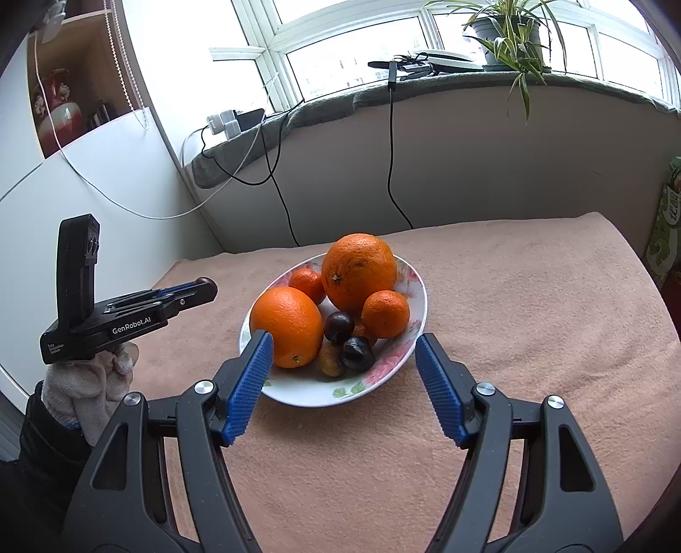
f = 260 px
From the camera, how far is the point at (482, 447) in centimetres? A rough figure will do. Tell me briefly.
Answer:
5 centimetres, roughly.
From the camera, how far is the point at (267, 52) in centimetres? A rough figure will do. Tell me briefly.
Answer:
86 centimetres, roughly.
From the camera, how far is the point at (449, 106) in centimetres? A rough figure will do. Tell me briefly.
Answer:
33 centimetres, roughly.
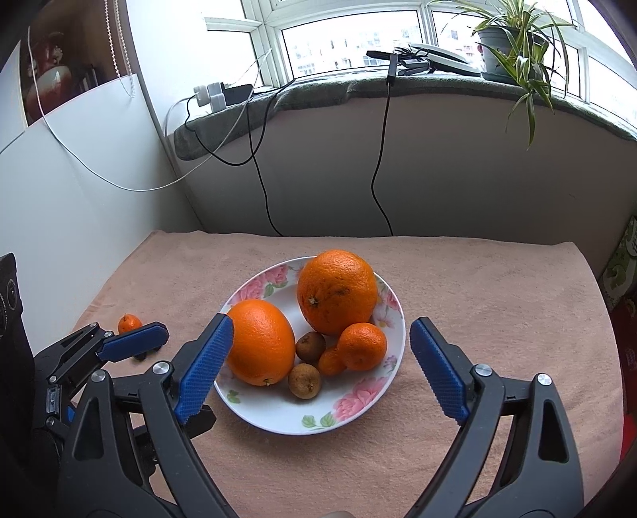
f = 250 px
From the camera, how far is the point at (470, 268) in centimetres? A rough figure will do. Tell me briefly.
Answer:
24 centimetres, roughly.
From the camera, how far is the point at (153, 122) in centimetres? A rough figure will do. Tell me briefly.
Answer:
43 centimetres, roughly.
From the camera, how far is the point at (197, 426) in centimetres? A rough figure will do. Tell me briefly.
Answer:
8 centimetres, roughly.
